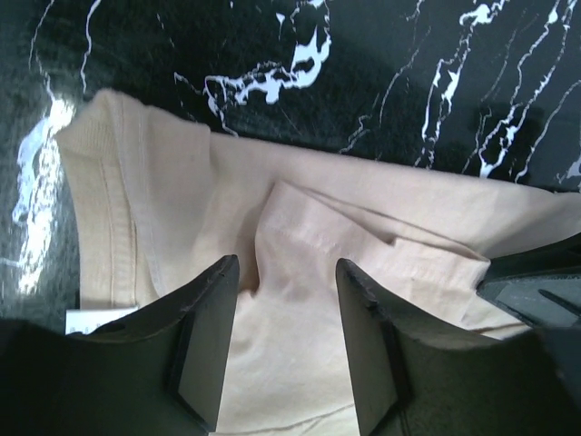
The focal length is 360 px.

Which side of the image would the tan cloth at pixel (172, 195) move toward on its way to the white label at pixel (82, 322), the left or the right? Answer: left
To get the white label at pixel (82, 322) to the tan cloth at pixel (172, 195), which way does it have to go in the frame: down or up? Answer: up
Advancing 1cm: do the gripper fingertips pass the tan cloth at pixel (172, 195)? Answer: nope
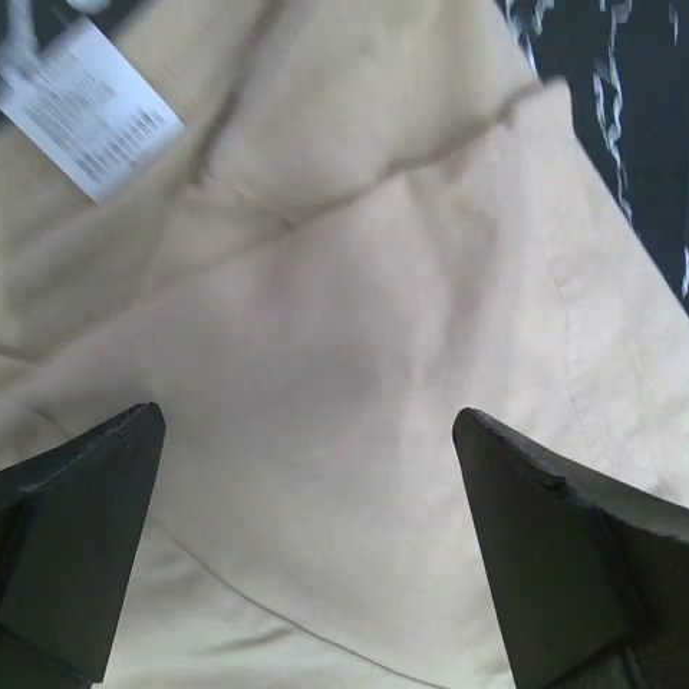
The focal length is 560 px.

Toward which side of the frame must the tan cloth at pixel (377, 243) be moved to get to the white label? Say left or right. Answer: left
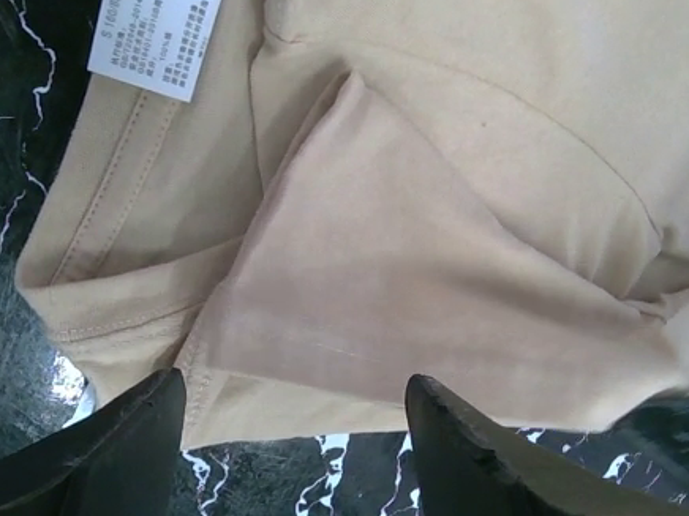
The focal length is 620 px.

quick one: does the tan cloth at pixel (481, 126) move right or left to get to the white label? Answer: left
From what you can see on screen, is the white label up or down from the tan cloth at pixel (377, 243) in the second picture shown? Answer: up
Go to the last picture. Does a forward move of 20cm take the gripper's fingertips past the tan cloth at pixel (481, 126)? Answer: yep
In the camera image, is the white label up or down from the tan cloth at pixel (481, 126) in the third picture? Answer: up
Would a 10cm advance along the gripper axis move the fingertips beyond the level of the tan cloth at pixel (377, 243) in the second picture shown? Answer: yep
